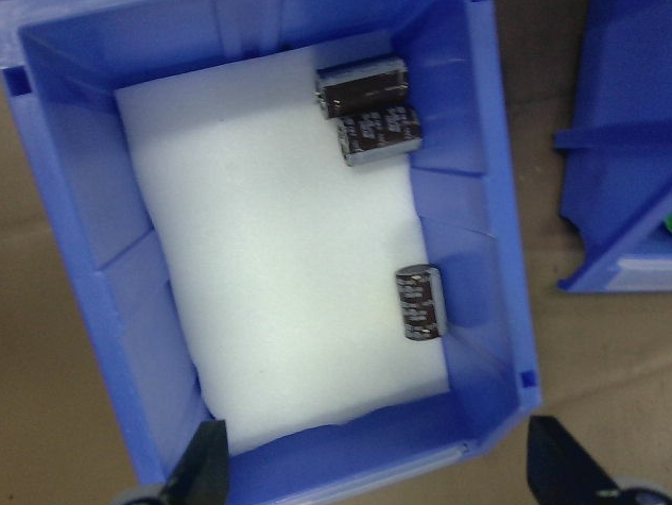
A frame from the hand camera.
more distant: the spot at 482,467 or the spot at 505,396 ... the spot at 482,467
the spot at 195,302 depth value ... 33.9 centimetres
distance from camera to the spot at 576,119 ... 36.3 centimetres
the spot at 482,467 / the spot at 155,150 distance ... 36.2 centimetres
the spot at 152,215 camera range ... 32.3 centimetres
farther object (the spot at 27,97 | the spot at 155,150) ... the spot at 155,150
